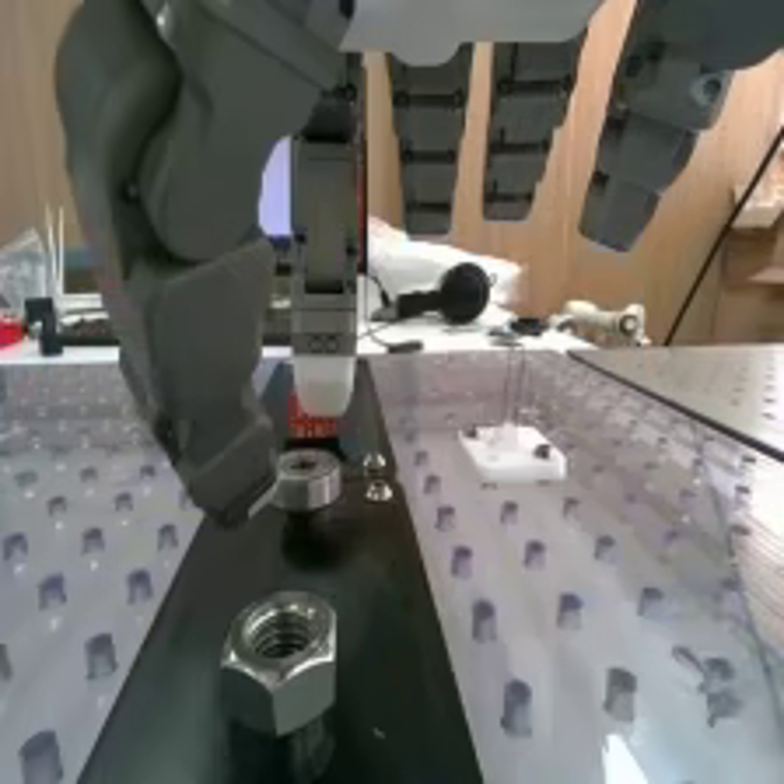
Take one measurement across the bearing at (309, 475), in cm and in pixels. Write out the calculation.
Real size ≈ 1.7 cm
Edge pixels: (309, 449), (309, 509)
Size in pixels = 509 - 449 = 60 px
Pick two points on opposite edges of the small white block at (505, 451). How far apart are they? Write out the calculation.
Real size ≈ 4.0 cm
Edge pixels: (463, 451), (558, 451)
Size in pixels = 558 - 463 = 95 px
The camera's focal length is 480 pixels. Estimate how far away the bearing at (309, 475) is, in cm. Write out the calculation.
Distance = focal length · real size / size in pixels = 480 · 1.7 / 60 = 13.6 cm
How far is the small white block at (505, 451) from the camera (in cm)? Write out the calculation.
Distance = focal length · real size / size in pixels = 480 · 4.0 / 95 = 20.2 cm
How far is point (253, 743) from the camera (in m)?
0.083
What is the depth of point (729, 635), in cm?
12.1
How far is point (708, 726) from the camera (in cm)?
9.8
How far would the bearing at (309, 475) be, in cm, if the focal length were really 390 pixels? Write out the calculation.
Distance = focal length · real size / size in pixels = 390 · 1.7 / 60 = 11.1 cm
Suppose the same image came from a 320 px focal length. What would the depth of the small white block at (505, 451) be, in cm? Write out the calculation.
Distance = focal length · real size / size in pixels = 320 · 4.0 / 95 = 13.5 cm
